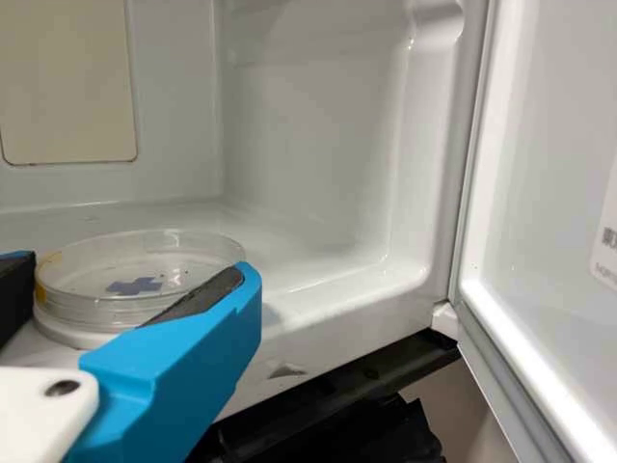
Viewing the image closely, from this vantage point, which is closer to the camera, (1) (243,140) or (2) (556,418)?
(2) (556,418)

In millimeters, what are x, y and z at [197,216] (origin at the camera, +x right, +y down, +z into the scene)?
(-93, -12, 363)

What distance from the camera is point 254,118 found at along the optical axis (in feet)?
1.204

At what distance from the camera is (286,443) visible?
19.5cm

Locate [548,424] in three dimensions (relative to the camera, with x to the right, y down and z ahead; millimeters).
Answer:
(73, 59, 134)

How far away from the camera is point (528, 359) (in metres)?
0.156

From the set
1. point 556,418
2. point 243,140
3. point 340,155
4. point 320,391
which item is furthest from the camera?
point 243,140

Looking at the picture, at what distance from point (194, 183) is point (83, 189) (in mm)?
94

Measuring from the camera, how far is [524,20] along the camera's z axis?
0.573 feet

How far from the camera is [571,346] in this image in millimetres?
138

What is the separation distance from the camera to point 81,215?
0.344 m

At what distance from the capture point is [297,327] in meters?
0.197

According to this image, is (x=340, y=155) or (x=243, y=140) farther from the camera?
(x=243, y=140)

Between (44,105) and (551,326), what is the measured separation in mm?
363

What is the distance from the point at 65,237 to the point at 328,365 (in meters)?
0.201

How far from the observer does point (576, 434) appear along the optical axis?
0.395ft

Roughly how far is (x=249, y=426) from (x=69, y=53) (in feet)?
1.003

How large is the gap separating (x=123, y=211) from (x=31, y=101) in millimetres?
104

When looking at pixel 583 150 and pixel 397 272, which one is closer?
pixel 583 150

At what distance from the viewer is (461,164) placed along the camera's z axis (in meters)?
0.231

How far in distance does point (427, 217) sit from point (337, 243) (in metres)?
0.075

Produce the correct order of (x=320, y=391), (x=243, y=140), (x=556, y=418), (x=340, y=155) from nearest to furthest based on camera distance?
(x=556, y=418), (x=320, y=391), (x=340, y=155), (x=243, y=140)

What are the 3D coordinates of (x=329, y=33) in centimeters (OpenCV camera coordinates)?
(1.3, -12.8, 28.3)
